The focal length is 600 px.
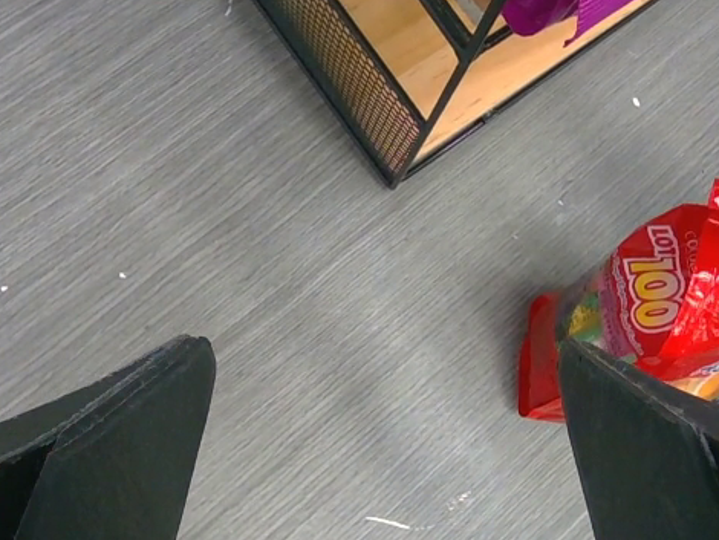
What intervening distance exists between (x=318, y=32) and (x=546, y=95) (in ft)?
0.482

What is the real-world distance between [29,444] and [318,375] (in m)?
0.236

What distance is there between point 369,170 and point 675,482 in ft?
0.852

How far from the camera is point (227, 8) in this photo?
0.328m

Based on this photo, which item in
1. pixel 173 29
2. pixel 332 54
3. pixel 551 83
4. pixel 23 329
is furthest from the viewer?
pixel 551 83

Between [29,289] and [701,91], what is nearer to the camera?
[29,289]

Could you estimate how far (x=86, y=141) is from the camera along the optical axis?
314 mm

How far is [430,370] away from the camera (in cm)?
32.1

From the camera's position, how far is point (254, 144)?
0.323m

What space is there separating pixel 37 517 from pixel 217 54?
0.290m

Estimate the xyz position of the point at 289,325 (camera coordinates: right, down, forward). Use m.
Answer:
(-0.036, 0.029, 0.316)

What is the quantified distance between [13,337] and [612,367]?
287mm

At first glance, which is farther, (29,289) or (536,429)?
(536,429)

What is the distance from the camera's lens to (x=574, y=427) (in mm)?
135

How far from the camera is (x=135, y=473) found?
0.106 meters

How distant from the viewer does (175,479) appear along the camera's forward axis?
0.410 ft

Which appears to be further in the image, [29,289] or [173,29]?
[173,29]

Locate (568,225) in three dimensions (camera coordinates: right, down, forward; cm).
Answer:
(12.0, -2.5, 33.8)

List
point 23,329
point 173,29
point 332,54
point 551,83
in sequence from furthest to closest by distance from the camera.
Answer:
1. point 551,83
2. point 173,29
3. point 23,329
4. point 332,54

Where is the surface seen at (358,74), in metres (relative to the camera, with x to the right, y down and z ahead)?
(0.000, -0.084, 0.259)

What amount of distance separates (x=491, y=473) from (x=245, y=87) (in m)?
0.246

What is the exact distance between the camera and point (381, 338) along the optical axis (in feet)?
1.051

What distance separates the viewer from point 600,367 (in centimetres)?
11.9
